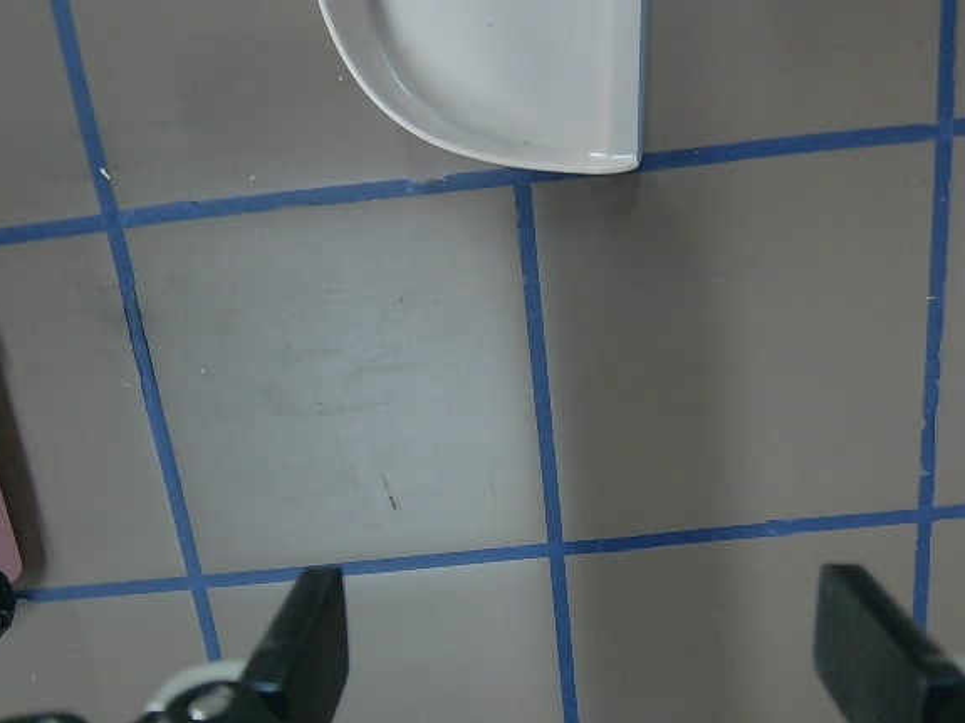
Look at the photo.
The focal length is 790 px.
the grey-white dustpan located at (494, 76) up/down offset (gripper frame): Up 15 centimetres
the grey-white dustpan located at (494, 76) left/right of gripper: Left
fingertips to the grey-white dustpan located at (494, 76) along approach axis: 30 centimetres
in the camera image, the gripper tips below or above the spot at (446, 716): Above
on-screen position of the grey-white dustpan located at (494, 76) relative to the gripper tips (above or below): Above
